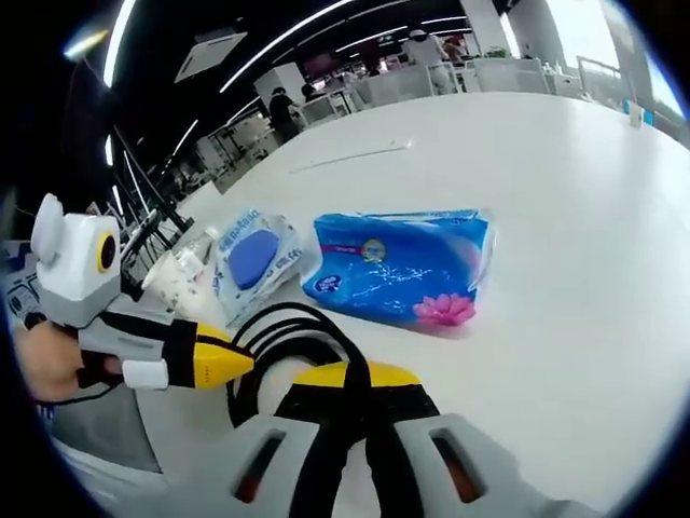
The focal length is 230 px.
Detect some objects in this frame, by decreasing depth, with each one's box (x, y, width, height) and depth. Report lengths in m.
1. white paper cup: [142, 251, 81, 75], 0.213 m
2. blue tissue pack: [303, 209, 191, 117], 0.149 m

